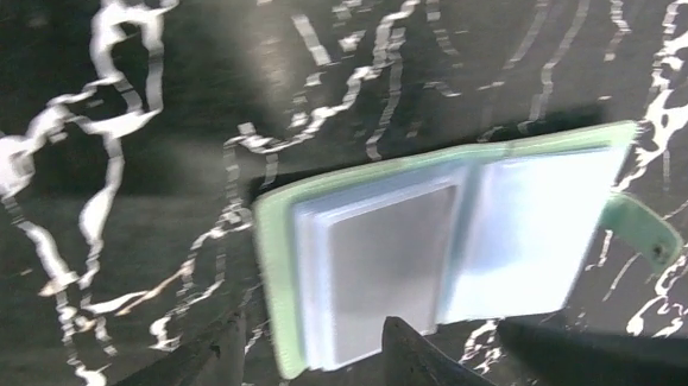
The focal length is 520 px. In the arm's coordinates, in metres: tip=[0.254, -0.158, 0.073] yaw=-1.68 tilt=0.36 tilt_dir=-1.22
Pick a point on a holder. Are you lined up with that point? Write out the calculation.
Holder: pixel (442, 259)
Spot straight below the gripper: (267, 226)
Gap right in the picture ~ 0.074 m
Gap up in the picture ~ -0.032 m
Picture right, in the arm's axes = (cos(yaw), sin(yaw)) = (cos(-1.68), sin(-1.68)) = (-0.109, -0.994)
Picture up, in the arm's axes = (-sin(yaw), cos(yaw)) = (0.994, -0.109)
Move = gap right * picture right + gap up * picture up = 0.074 * (-0.109, -0.994) + (-0.032) * (0.994, -0.109) = (-0.040, -0.070) m
Goal = tip + move = (0.254, -0.158) + (-0.040, -0.070) = (0.214, -0.228) m
Length of the move = sqrt((-0.040)**2 + (-0.070)**2) = 0.081 m
Lined up (within 0.02 m)? 0.081 >= 0.02, so no
